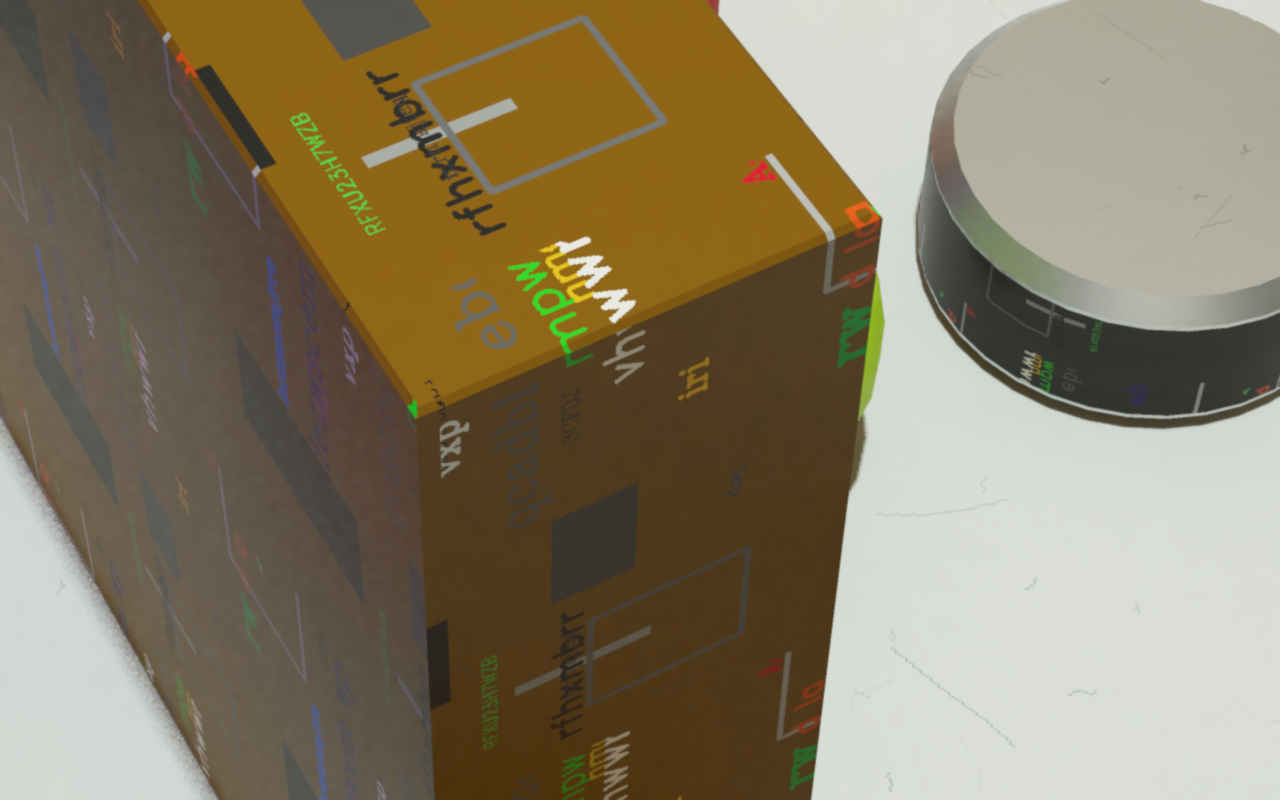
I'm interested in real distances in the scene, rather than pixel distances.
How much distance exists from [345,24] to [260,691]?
0.14 m

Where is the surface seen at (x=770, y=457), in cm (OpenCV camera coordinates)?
(1.6, 0.7, 40.8)

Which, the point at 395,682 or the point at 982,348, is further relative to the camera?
the point at 982,348

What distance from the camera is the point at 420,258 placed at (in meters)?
0.38

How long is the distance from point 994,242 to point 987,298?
0.042ft

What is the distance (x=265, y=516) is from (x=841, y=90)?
10.15 inches

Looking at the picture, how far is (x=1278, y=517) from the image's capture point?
0.61 meters

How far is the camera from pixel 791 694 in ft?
1.50

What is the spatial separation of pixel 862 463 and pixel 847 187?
23.9 centimetres

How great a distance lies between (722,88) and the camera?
15.50 inches

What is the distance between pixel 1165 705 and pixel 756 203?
0.23 m

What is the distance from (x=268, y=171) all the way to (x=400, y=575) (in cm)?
5.1

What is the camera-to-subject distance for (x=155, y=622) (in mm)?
559

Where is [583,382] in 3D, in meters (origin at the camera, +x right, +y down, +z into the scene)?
(-0.006, -0.002, 0.375)

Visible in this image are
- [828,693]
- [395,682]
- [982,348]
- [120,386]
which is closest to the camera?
[395,682]

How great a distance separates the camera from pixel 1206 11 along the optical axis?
2.116 feet

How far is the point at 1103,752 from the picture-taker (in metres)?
0.58

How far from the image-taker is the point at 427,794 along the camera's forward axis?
0.43 meters

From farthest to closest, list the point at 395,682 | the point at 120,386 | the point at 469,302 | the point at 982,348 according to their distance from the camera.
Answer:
the point at 982,348 > the point at 120,386 > the point at 395,682 > the point at 469,302

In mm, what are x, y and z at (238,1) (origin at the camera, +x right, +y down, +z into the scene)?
(-48, -48, 401)

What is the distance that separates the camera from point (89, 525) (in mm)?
580

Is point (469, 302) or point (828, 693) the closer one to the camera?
point (469, 302)

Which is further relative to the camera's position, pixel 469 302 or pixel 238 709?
pixel 238 709
